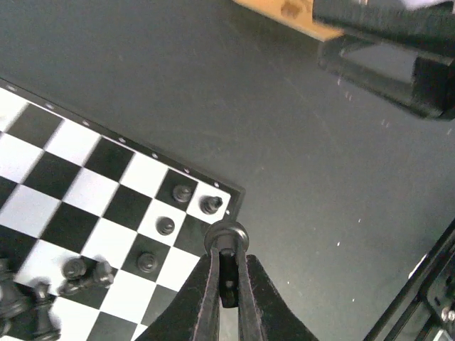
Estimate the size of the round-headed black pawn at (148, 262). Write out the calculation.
Real span: about 1.6 cm
Endpoints: (137, 262), (157, 262)
Span in pixels = 157 - 137 = 20 px
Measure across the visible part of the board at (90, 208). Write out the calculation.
Real span: about 13.7 cm
Endpoints: (51, 297), (123, 136)
Span in pixels = sqrt((123 - 51)^2 + (297 - 136)^2) = 176 px
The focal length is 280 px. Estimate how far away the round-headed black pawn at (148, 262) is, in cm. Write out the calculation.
Depth = focal length * real span / span in pixels = 280 * 1.6 / 20 = 22.4 cm
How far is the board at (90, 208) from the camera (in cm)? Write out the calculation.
Depth = focal length * real span / span in pixels = 280 * 13.7 / 176 = 21.8 cm
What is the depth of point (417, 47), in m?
0.11
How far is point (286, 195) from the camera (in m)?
0.31
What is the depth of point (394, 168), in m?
0.37
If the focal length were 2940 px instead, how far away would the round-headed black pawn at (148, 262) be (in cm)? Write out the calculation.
Depth = focal length * real span / span in pixels = 2940 * 1.6 / 20 = 235.2 cm
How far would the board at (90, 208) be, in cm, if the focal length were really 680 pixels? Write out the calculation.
Depth = focal length * real span / span in pixels = 680 * 13.7 / 176 = 52.9 cm
